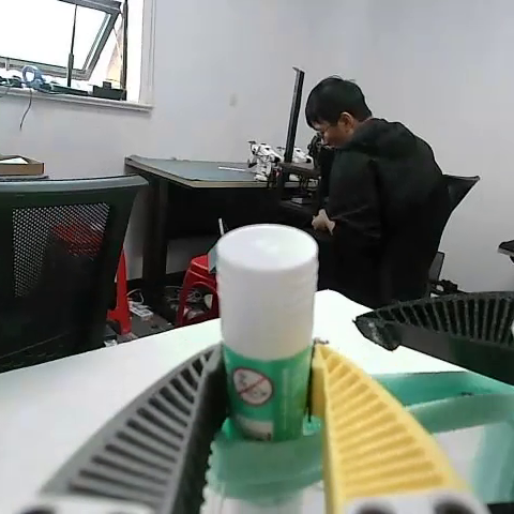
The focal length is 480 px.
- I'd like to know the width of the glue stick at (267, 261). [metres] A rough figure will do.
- About 0.02 m, judging by the image.
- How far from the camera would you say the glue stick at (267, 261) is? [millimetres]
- Depth: 97 mm.
